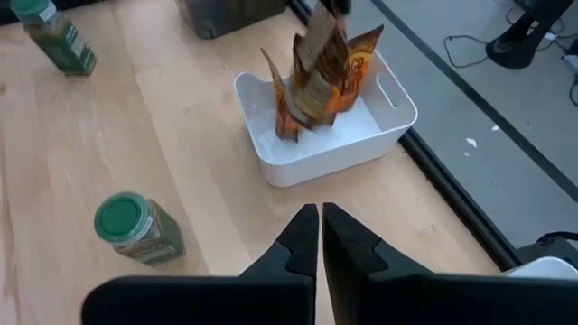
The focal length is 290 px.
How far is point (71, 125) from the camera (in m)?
0.413
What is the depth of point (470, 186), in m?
1.332
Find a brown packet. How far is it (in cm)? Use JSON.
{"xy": [362, 44], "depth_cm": 36.0}
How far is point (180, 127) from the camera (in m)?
0.418
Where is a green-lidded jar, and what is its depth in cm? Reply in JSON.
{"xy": [135, 225], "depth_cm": 24.4}
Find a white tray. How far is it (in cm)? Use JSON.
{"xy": [384, 94], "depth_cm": 39.6}
